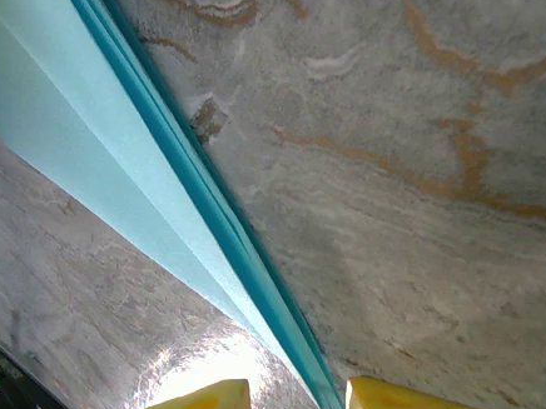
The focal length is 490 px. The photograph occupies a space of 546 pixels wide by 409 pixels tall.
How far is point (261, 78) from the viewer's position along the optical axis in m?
0.073

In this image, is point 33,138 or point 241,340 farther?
point 33,138

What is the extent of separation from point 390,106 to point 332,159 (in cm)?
1.3

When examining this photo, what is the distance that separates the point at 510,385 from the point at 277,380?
2.27 inches

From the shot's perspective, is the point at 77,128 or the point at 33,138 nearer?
the point at 77,128

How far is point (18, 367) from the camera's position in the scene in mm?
413

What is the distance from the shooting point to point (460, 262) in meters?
0.062

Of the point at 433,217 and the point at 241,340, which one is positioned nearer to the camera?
the point at 433,217

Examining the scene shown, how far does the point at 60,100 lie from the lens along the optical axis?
0.120 m

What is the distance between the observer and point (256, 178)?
0.276 ft

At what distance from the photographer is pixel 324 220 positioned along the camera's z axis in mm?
77

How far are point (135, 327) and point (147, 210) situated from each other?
2.41 inches

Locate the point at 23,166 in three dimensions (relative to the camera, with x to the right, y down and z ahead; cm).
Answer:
(-8.3, -1.2, 16.5)

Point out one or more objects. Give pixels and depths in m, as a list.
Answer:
- paper (82, 126): 0.119 m

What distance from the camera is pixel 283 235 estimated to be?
86 millimetres

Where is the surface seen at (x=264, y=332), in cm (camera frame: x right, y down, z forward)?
(-0.2, 2.7, 10.1)

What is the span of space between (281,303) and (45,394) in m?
0.350

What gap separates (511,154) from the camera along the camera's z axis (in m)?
0.052
